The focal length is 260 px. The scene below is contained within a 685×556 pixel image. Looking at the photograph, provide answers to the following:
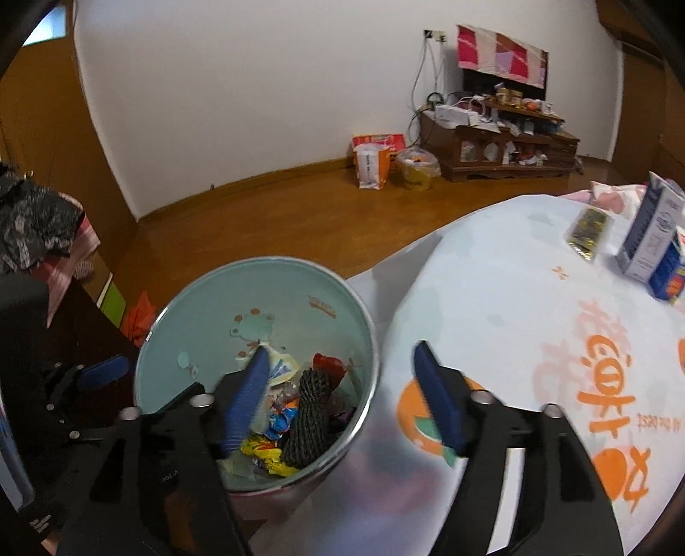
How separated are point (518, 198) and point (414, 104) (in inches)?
68.88

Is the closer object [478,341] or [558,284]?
[478,341]

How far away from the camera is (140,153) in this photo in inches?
54.99

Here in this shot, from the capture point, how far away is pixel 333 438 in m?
0.234

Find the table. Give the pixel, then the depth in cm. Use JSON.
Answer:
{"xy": [514, 278], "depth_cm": 19.2}

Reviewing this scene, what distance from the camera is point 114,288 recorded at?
1.012 m

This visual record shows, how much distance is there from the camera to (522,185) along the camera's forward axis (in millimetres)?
1502

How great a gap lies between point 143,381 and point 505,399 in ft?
0.942

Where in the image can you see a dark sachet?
(589, 233)

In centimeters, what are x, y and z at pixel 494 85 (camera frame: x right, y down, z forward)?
(115.1, -144.1, 128.8)

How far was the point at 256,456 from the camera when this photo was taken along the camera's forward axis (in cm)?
25.4

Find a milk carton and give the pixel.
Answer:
(655, 240)

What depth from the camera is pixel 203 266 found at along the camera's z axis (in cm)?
126.4

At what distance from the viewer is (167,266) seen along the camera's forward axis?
4.275ft

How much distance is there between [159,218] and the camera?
1.767 metres

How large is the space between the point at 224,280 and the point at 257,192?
1.668 meters

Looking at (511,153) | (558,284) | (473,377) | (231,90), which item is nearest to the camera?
(473,377)

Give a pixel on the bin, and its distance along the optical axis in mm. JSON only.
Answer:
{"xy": [206, 317], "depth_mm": 276}

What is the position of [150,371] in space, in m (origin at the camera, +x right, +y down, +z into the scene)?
(-0.181, 0.086, 0.195)

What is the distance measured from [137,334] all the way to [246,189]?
131.7cm

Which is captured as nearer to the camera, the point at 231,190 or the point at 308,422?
the point at 308,422
